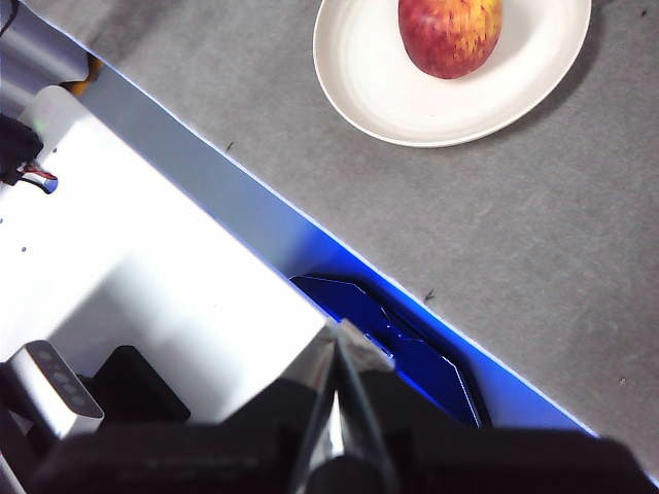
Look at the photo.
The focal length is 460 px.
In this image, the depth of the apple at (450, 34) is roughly 301 millimeters.
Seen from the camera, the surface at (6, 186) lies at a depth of 486 millimeters.
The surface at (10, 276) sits 452 millimeters from the camera.
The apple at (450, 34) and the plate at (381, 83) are 82 millimeters apart.
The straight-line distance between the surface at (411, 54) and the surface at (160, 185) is 245 millimeters.
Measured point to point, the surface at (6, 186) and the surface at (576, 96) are 538 millimeters apart.
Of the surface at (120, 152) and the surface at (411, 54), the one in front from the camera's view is the surface at (411, 54).
